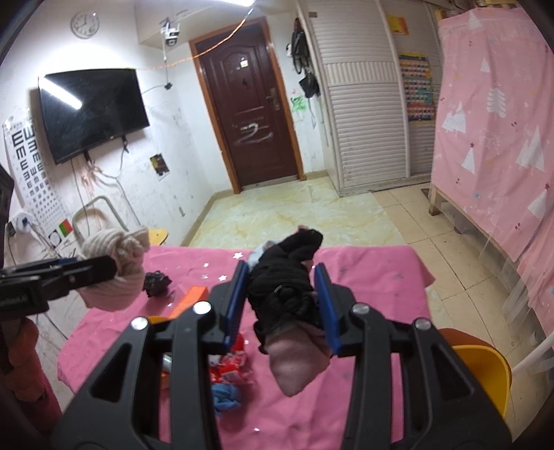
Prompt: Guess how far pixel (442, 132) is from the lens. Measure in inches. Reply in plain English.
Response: Pixel (442, 132) sits 41.1 inches from the camera.

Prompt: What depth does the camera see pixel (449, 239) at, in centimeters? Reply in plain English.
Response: Seen from the camera, pixel (449, 239) lies at a depth of 113.7 centimeters.

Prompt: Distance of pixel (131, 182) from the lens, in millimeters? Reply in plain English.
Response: The z-distance from the camera to pixel (131, 182) is 1251 millimeters.

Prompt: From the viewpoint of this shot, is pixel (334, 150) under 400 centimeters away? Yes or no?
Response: yes

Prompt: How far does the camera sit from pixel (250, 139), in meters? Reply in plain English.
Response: Pixel (250, 139) has a depth from the camera of 2.364 meters.

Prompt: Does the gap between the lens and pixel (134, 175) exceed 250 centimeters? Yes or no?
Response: no

